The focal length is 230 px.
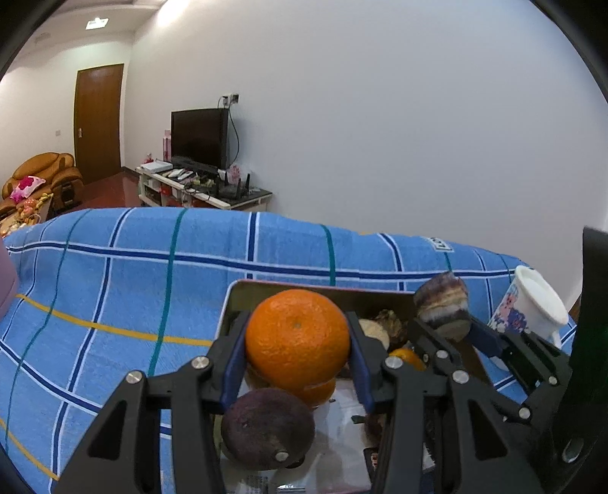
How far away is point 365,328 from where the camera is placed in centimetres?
16.4

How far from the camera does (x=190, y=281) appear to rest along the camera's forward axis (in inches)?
7.82

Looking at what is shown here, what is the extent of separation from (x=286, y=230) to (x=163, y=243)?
0.408ft

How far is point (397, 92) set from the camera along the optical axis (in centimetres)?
81.0

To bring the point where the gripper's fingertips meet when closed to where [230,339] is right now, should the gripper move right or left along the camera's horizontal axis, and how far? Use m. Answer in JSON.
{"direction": "left", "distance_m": 0.027}

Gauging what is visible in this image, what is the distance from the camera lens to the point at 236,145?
4.839 feet

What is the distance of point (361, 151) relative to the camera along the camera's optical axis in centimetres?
105.1

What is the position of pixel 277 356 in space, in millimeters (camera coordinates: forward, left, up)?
(83, 8, -37)

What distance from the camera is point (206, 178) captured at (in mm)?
1441

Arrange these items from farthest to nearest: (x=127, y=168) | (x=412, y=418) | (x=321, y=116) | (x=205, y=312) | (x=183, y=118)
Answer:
(x=127, y=168), (x=183, y=118), (x=321, y=116), (x=205, y=312), (x=412, y=418)

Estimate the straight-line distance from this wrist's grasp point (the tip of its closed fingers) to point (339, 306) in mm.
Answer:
75

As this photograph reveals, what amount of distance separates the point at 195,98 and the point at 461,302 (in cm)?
223.9

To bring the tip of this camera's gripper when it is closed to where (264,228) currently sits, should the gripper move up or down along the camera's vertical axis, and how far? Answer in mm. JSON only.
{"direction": "up", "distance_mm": 66}

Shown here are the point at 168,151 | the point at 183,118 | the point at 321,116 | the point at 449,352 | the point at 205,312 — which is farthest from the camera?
the point at 168,151

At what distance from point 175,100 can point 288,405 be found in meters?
2.59

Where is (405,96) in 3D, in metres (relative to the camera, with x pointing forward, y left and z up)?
(0.799, -0.507, 0.767)

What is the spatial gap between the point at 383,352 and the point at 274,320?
0.150 feet

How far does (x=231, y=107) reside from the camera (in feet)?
4.48

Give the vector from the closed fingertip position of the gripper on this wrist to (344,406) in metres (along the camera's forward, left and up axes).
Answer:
(0.013, -0.035, -0.073)

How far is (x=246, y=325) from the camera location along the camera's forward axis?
10.1 centimetres

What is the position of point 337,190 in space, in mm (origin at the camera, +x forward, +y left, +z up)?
(1223, -221, 382)

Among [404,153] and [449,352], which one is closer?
[449,352]

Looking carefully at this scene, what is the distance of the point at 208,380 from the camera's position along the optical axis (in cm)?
6.9

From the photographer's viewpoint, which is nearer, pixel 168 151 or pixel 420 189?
pixel 420 189

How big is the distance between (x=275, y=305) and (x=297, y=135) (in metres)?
1.34

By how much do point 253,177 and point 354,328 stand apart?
157.2 cm

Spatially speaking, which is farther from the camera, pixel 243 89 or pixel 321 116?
pixel 243 89
